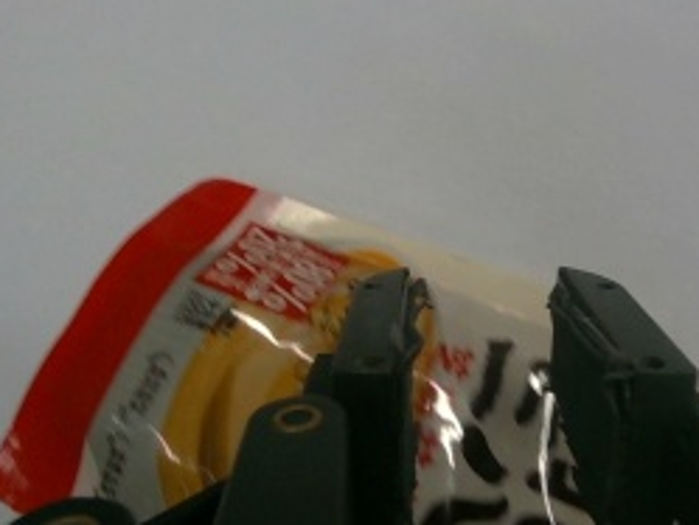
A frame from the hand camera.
(1) Seen from the camera, which is farther off, the point at (178,383) or the point at (388,138)?
A) the point at (178,383) B) the point at (388,138)
Solution: B) the point at (388,138)
(2) need distance the point at (610,169) to the pouch at (259,357)
A) 12.3 in B) 2.3 in C) 4.0 in D) 7.1 in
Solution: C) 4.0 in
(3) The point at (335,147) is further than the pouch at (259,357) by how much?
A) 1.6 in B) 1.1 in
Solution: A) 1.6 in
(4) which one is more distant the point at (217,91) or the point at (282,240)
A) the point at (217,91) B) the point at (282,240)
Solution: A) the point at (217,91)
(5) Depth of the point at (203,206) from the viewer?
A) 3.2 in B) 13.6 in C) 27.9 in D) 6.6 in
Solution: D) 6.6 in
(6) distance camera the point at (610,169)
A) 3.8 in B) 6.2 in
Solution: B) 6.2 in
